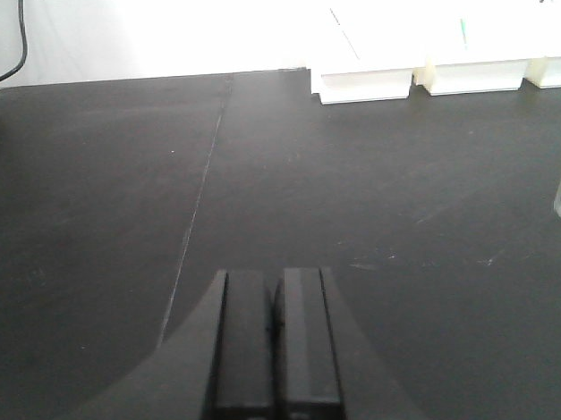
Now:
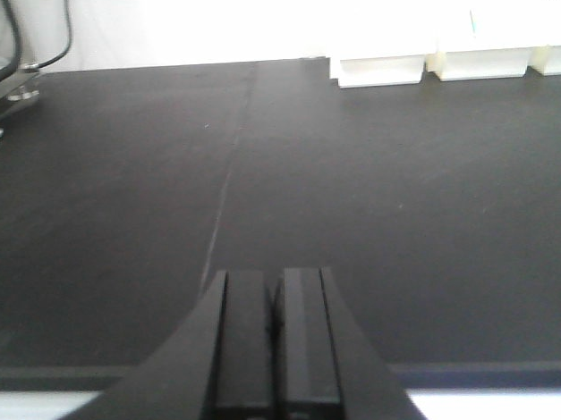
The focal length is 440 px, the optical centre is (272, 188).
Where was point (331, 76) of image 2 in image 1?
[312, 90]
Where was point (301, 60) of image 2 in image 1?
[280, 71]
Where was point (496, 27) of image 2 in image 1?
[487, 36]
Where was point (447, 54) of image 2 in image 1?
[437, 66]
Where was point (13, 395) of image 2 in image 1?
out of view
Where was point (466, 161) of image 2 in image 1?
[466, 191]
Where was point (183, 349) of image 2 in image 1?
on the gripper
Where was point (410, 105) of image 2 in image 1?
[399, 123]
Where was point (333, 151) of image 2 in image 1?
[316, 180]
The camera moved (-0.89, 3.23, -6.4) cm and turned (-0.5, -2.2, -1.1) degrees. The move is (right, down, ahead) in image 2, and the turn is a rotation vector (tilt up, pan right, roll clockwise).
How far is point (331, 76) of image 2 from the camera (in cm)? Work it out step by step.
Match in image 1: (312, 90)
Lens distortion: small
Without the rotation = (312, 90) rotated by (0.5, 2.2, 1.1) degrees = (331, 86)
Shift in y = 86 - 76 = 10 px
Pixels from centre = 86 - 188 = -102 px
Depth = (focal length * move down - pixels from centre * move ahead) / shift = (440 * 3.23 - (-102) * (-6.4)) / 10 = (1421.2 - 652.8) / 10 = 768.4 / 10 = 76.8 cm
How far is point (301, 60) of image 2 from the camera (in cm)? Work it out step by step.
Match in image 1: (280, 71)
Lens distortion: small
Without the rotation = (280, 71) rotated by (0.5, 2.2, 1.1) degrees = (299, 67)
Shift in y = 67 - 60 = 7 px, too small to triangulate
Estimated depth ≈ 88.6 cm
